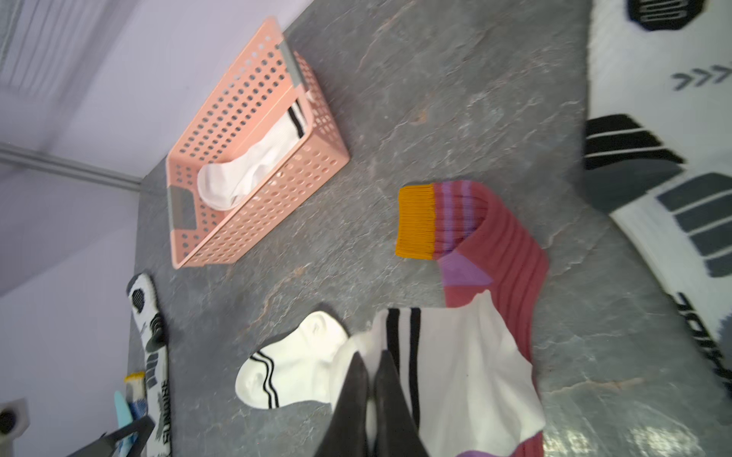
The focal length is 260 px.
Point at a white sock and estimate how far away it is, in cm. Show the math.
Pixel: (283, 375)
Edge pixels: (276, 342), (317, 401)
Apparent span = sqrt((317 - 276)**2 + (401 - 342)**2) = 72 px
Real span ~ 8.7 cm
Distance from the camera = focal length * real span / apparent span = 260 * 8.7 / 72 = 31.4 cm
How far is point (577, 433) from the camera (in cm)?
18.2
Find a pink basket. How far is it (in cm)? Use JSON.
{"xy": [270, 78], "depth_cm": 38.3}
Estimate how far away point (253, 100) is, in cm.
39.5
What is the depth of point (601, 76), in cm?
20.4
